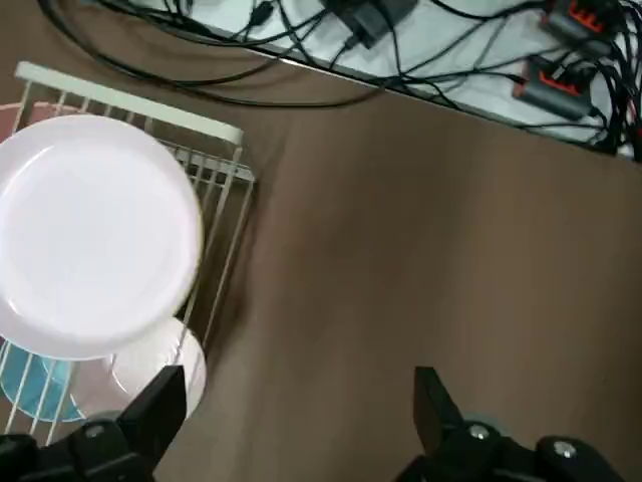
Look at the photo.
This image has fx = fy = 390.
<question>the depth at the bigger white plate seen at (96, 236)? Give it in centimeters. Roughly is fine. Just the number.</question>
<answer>30</answer>
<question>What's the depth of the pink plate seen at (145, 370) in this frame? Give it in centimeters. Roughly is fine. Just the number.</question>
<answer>39</answer>
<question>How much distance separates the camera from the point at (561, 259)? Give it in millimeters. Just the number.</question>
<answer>523</answer>
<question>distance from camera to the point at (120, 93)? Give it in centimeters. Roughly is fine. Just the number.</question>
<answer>29</answer>
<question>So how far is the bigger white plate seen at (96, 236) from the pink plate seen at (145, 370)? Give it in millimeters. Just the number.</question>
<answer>159</answer>
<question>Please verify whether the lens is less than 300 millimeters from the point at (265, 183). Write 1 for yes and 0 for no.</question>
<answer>0</answer>
